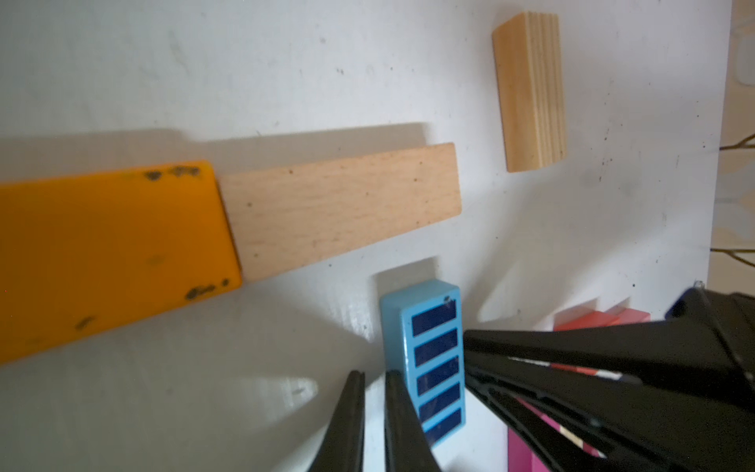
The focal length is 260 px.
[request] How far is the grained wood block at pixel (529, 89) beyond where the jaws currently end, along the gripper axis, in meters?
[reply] 0.062 m
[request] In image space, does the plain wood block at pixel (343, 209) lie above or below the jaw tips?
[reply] above
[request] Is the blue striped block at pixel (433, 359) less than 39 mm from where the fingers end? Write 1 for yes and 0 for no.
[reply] 1
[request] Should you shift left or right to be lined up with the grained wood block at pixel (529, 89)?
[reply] right
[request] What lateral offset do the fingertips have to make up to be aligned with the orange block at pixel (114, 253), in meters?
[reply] left 0.052 m
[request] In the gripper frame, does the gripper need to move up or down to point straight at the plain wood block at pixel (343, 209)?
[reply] up
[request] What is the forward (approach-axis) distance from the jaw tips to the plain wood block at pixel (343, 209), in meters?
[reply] 0.007 m
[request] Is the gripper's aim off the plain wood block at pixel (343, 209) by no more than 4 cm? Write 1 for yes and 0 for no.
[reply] 0
